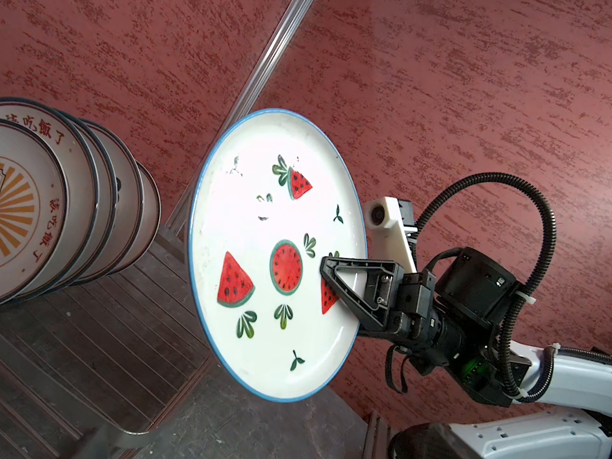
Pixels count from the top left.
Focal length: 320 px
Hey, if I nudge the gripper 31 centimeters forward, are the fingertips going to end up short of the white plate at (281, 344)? No.
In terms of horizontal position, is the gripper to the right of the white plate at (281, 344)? No.
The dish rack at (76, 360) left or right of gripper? Left.
